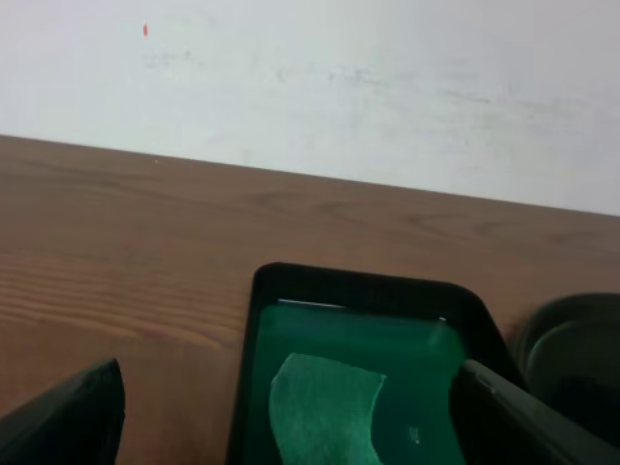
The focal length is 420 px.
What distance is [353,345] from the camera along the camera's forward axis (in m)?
0.335

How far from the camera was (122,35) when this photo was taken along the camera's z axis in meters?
0.525

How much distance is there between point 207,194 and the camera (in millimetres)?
523

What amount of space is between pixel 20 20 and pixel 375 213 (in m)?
0.521

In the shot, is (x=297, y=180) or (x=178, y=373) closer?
(x=178, y=373)

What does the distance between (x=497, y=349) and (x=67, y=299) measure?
0.335m

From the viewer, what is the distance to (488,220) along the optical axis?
57.7 cm

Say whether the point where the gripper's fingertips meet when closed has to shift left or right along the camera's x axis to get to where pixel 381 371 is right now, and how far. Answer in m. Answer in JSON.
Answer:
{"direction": "right", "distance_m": 0.059}

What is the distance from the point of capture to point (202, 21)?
517 millimetres

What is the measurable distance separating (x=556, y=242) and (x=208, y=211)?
1.451 ft

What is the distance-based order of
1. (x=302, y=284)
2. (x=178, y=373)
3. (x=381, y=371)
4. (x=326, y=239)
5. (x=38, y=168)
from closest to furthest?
(x=178, y=373) < (x=381, y=371) < (x=302, y=284) < (x=326, y=239) < (x=38, y=168)

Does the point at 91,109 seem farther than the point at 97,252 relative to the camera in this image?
Yes

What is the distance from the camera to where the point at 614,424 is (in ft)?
1.002

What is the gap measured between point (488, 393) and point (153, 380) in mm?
253

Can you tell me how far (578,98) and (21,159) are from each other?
29.10 inches

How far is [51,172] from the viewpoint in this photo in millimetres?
512

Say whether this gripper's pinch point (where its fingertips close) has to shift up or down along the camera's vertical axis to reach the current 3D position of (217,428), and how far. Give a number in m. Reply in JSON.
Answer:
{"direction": "down", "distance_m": 0.088}

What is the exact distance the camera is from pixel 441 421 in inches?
11.24

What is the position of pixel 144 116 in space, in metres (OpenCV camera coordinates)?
(-0.234, -0.163, 0.578)

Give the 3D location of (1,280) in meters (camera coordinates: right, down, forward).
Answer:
(-0.258, 0.041, 0.335)

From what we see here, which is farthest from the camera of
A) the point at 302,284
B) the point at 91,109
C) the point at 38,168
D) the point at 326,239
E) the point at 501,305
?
the point at 91,109

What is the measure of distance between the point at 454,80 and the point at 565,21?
0.139m

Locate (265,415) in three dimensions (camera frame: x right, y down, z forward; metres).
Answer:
(-0.029, 0.116, 0.263)

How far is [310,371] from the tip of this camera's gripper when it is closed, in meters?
0.183

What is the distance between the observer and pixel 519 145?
599 millimetres

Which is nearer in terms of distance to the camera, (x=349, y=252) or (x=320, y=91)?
(x=349, y=252)

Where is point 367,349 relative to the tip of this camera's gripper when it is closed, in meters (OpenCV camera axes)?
(0.051, 0.058, 0.238)
